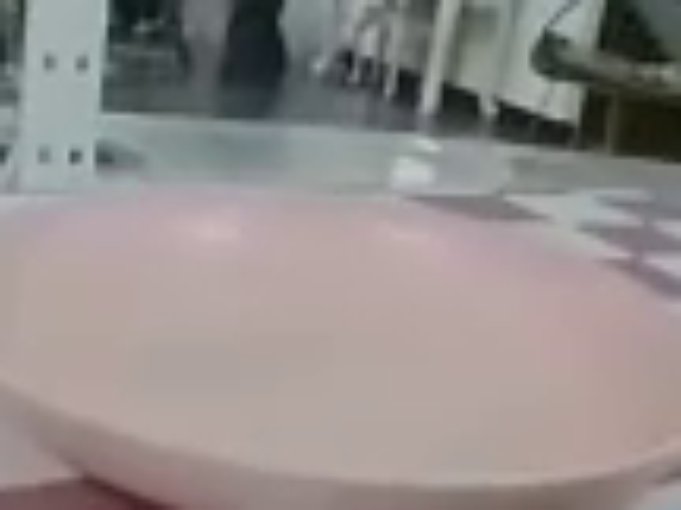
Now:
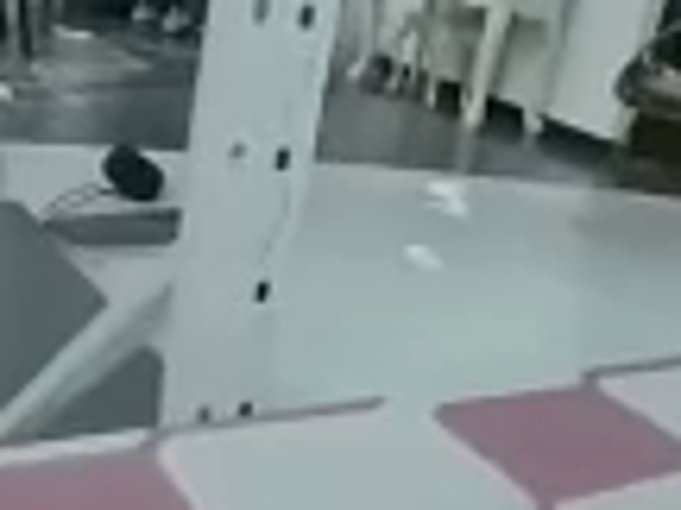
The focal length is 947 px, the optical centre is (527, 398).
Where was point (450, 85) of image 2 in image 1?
[409, 74]
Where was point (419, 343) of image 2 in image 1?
hidden
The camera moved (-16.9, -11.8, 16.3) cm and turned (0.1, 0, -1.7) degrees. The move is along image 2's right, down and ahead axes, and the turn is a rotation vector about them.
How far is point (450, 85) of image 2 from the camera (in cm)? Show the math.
Match in image 1: (409, 74)
Lens distortion: too large to triangulate
Estimated depth ~ 426.2 cm
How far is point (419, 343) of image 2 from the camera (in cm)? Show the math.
Match in image 1: hidden, so can't triangulate
Estimated depth ~ 62.0 cm
